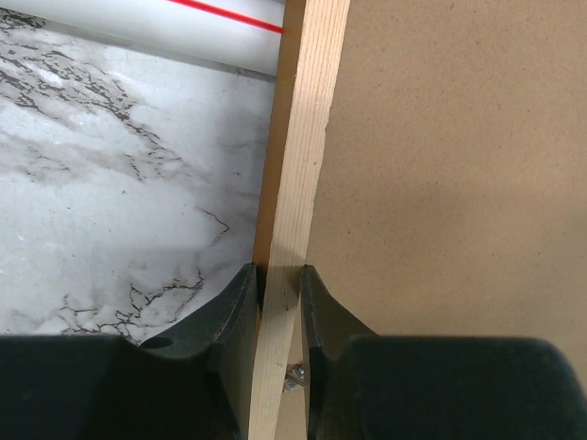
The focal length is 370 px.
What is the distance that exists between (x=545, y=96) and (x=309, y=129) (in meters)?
0.126

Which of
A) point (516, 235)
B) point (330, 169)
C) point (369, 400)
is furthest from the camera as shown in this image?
point (516, 235)

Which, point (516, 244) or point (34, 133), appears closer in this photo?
point (34, 133)

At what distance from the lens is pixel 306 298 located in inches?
4.20

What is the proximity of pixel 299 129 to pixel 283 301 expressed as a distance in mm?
64

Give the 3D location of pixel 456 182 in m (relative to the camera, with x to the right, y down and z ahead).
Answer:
(0.075, -0.017, 0.169)

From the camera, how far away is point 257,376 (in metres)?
0.147

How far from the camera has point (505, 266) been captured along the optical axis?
20.1cm

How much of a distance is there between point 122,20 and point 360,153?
9.4cm

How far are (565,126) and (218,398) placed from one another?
207 millimetres

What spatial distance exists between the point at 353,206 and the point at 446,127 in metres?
0.053

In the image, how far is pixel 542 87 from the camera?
170 millimetres

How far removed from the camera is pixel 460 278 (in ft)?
0.624

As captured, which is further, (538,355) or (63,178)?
(63,178)

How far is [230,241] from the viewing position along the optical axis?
169 mm

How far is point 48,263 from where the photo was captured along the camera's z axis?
14.3 centimetres

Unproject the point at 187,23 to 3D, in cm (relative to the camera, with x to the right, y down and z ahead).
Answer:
(-3.5, -6.5, 12.2)

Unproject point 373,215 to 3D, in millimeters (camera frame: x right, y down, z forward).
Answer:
(34, -2, 158)

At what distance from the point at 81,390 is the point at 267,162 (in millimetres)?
118

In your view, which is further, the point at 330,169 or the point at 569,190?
the point at 569,190

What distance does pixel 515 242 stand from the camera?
19.7 cm

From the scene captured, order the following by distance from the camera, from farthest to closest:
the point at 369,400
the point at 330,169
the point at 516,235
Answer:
1. the point at 516,235
2. the point at 330,169
3. the point at 369,400

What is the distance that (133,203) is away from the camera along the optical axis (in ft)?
0.492
